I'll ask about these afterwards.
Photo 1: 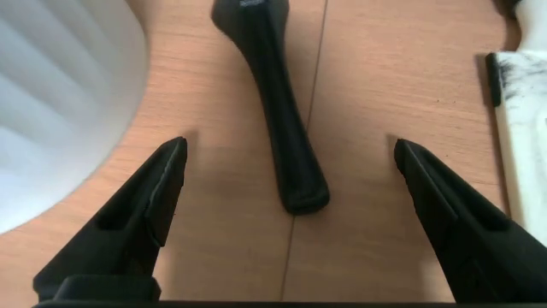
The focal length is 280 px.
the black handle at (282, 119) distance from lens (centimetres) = 13.4
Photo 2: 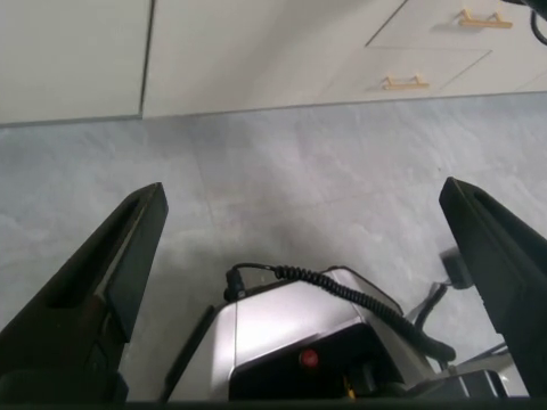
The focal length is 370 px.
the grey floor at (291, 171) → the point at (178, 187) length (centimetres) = 28.4
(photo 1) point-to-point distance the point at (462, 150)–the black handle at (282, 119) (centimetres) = 8.9
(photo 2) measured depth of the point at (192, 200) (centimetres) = 81.4
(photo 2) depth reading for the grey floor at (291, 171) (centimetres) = 93.1
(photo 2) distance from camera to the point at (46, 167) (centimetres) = 71.0
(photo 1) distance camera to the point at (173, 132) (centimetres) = 14.6
